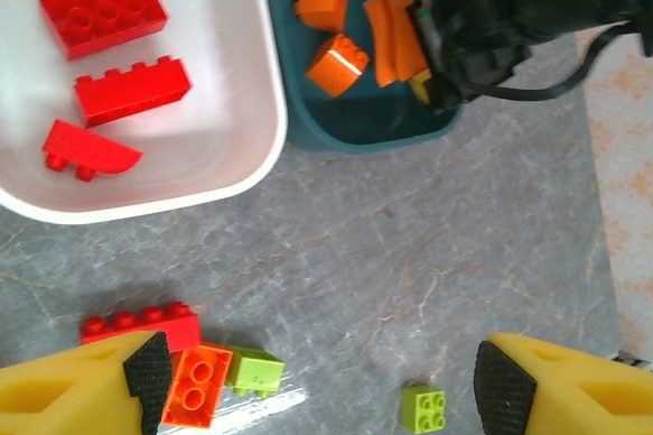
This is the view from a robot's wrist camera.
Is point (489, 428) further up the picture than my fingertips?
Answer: No
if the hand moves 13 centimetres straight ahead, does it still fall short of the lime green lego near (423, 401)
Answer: Yes
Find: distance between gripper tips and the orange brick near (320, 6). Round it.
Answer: Around 30 centimetres
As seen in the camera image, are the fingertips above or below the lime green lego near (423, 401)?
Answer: Above
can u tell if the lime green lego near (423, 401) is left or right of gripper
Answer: Right
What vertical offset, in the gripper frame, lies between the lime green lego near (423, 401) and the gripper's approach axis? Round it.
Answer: Down 24 centimetres
